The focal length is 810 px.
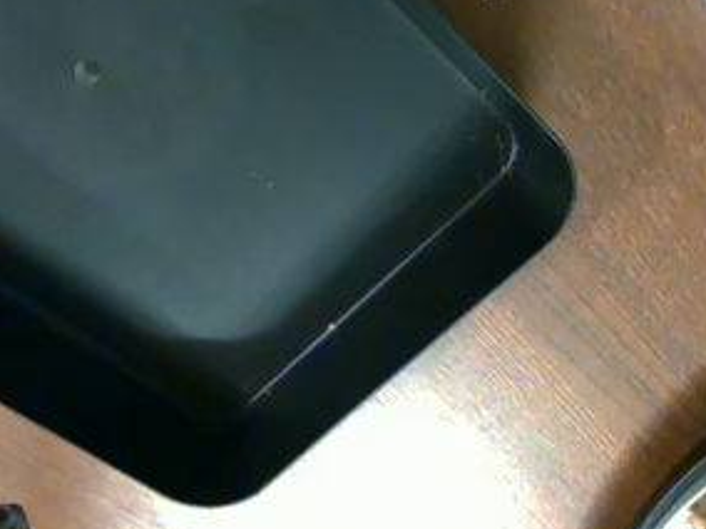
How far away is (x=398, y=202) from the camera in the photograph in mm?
296

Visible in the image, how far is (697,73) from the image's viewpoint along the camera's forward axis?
276 mm

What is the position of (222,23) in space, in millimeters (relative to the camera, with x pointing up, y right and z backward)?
(77, -41, -264)

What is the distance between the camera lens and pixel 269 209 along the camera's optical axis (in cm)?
29.6

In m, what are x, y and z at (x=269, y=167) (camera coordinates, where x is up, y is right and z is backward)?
(0.034, -0.028, -0.288)

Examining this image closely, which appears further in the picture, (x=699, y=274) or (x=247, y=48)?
(x=699, y=274)

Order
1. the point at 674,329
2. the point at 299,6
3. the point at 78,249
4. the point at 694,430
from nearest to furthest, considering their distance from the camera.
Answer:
the point at 299,6 < the point at 78,249 < the point at 674,329 < the point at 694,430

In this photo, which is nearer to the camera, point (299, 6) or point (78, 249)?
point (299, 6)

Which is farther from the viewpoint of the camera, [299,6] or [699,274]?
[699,274]

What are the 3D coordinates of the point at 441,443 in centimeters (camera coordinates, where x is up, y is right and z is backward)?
(-7.8, 3.9, -35.1)

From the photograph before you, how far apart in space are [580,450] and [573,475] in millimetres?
15

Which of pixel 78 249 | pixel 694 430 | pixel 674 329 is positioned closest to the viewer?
pixel 78 249

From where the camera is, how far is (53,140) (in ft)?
0.919

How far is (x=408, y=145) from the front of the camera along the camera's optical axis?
28.5cm

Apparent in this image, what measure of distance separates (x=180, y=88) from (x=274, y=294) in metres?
0.084

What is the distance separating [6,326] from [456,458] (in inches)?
7.42

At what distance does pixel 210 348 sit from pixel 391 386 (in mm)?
74

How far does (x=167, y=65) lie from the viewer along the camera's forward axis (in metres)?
0.270

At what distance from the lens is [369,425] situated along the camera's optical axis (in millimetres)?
344

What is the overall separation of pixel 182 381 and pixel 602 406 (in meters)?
0.178

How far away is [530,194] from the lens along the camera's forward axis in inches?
11.15

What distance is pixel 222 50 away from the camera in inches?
10.55

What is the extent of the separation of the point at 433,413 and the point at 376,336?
0.191 ft
